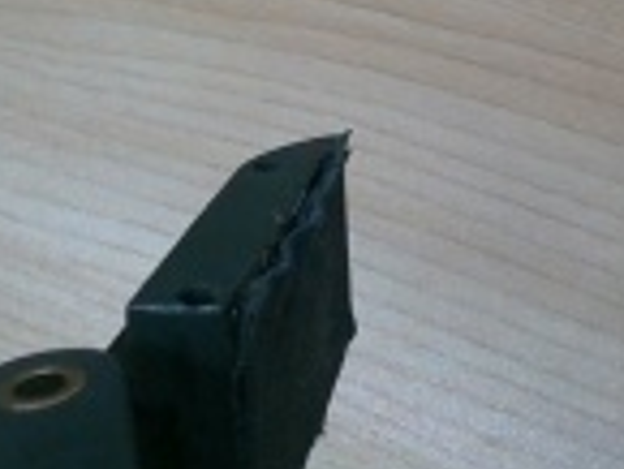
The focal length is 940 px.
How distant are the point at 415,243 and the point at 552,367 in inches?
1.34

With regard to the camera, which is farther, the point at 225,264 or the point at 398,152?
the point at 398,152

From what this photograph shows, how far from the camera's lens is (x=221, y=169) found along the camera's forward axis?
0.188 meters

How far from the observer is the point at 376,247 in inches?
6.81

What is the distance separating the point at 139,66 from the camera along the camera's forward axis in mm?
204

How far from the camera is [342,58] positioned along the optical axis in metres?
0.194

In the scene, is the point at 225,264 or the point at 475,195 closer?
the point at 225,264

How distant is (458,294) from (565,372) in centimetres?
2.3

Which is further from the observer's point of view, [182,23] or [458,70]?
[182,23]

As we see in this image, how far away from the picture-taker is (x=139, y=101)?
20.0 centimetres

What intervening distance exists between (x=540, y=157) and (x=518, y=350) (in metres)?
0.039

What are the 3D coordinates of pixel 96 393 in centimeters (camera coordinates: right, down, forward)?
(-1.4, 1.1, 7.2)

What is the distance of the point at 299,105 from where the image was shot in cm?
19.1

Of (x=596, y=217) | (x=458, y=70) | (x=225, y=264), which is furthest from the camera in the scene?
(x=458, y=70)

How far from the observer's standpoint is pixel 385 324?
6.52 inches

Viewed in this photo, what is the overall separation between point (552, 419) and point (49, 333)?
0.291ft

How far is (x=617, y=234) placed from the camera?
0.163 m

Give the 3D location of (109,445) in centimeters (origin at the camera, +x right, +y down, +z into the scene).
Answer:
(-1.2, 1.3, 6.7)

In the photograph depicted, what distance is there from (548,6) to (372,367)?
85 millimetres

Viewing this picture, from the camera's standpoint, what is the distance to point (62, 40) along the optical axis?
211 mm

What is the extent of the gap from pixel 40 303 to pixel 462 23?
0.315ft

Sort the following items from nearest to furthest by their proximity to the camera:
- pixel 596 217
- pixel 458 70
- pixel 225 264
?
pixel 225 264 < pixel 596 217 < pixel 458 70

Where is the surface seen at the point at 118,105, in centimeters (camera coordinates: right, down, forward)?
(-3.7, -2.6, 20.0)
